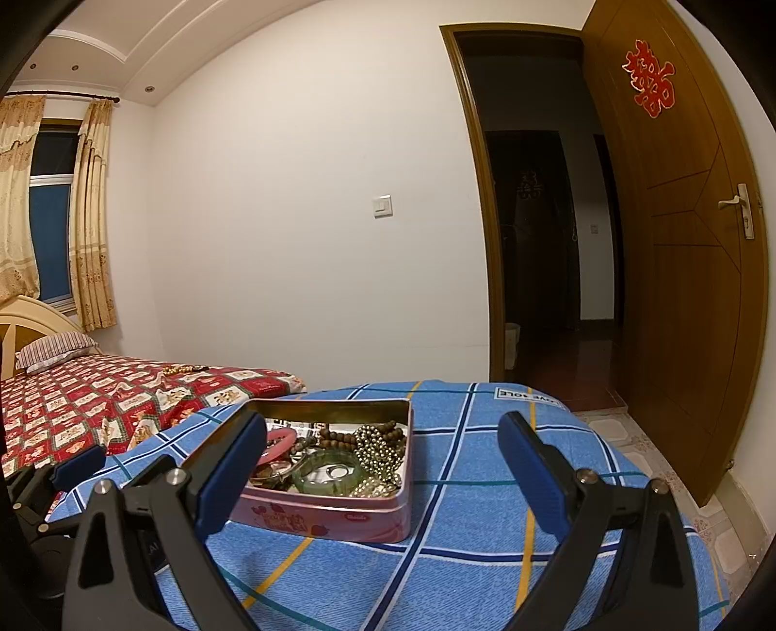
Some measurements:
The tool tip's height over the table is 12.0cm.
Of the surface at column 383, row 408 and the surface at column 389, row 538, the surface at column 389, row 538 is lower.
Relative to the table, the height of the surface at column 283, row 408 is 3.3cm.
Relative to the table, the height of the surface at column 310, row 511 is 3.1cm.
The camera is 18.8cm above the table.
